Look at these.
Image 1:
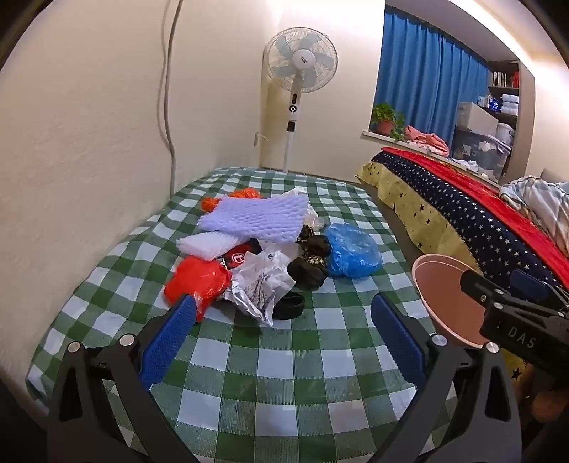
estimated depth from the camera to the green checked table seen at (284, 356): 0.18m.
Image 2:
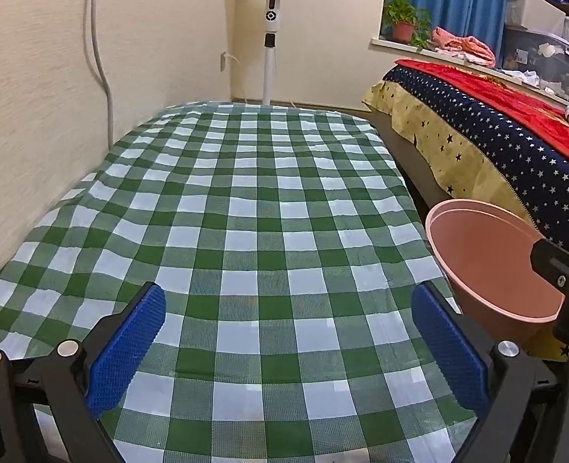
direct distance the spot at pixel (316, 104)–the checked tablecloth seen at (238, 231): 1.48m.
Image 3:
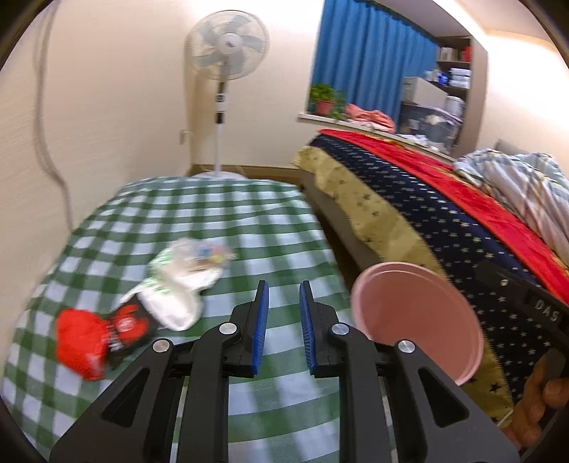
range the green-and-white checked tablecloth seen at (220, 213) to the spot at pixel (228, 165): 1.18m.
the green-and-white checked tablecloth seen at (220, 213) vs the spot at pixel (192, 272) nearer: The spot at pixel (192, 272).
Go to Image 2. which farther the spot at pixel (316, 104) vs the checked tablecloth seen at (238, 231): The spot at pixel (316, 104).
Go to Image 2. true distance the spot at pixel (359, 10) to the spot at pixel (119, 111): 1.42m.
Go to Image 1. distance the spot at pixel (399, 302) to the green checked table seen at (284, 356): 0.17m.
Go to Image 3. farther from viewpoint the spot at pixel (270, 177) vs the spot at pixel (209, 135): The spot at pixel (270, 177).
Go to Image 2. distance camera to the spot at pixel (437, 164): 0.71m.
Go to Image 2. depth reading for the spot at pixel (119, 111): 0.46m.
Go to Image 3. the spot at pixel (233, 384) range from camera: 0.16m.
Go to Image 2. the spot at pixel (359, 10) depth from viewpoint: 1.27m.
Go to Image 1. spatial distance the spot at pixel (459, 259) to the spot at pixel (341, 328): 0.42m.
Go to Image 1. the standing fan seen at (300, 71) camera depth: 1.03m.
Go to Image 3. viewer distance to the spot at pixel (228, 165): 1.48m.
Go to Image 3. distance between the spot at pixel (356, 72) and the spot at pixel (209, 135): 1.67m.
